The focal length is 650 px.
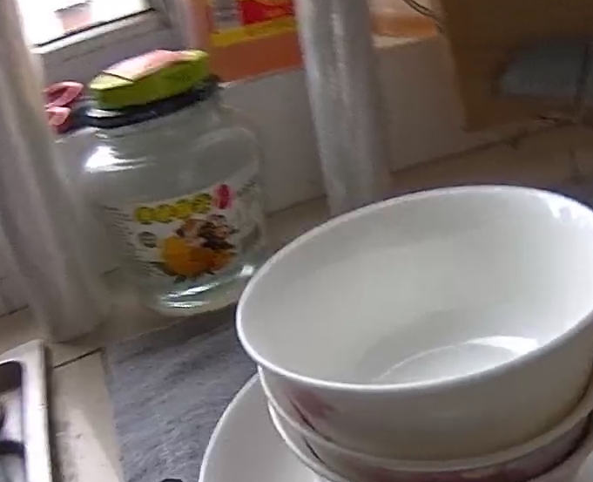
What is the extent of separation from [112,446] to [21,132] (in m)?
0.192

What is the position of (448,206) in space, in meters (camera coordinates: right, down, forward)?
(0.046, -0.011, 0.195)

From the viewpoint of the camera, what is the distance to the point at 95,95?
1.125 ft

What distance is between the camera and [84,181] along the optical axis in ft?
1.157

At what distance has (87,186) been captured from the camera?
35.2 cm

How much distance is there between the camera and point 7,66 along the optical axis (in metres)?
0.344

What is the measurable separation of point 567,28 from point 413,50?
121mm

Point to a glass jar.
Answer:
[174,210]

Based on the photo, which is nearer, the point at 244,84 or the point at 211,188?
the point at 211,188

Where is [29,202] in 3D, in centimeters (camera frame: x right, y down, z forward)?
(-16.2, -2.7, 36.5)

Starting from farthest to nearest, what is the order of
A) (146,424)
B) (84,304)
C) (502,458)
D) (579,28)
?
(579,28) → (84,304) → (146,424) → (502,458)

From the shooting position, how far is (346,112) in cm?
40.6

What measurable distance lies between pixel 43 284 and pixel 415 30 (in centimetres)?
33.4

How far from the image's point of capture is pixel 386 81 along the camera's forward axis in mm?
490

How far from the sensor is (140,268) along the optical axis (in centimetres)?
36.5

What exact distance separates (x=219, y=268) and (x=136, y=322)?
64mm

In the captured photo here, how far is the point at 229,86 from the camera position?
0.459 m

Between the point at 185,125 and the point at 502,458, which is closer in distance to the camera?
the point at 502,458
